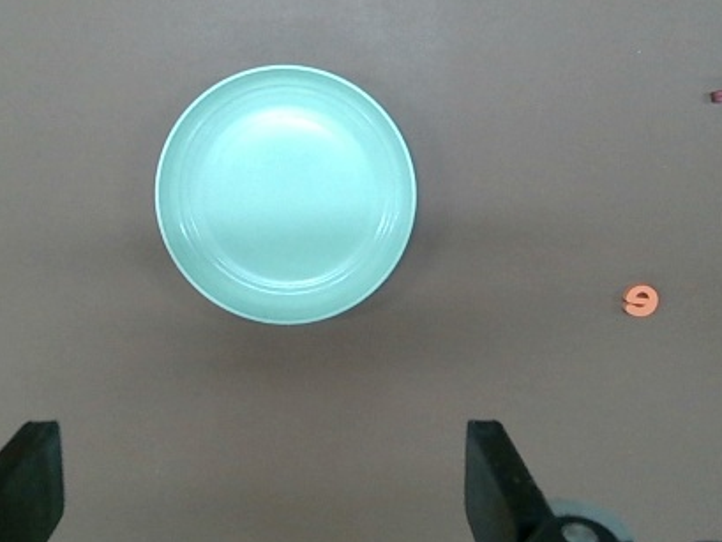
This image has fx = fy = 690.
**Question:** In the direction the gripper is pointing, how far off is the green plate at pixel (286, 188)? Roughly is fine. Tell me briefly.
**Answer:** Around 372 millimetres forward.

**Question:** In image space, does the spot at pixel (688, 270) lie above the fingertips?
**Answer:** Yes.

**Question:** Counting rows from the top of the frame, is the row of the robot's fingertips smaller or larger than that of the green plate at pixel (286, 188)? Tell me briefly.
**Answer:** The row number is larger for the robot's fingertips.

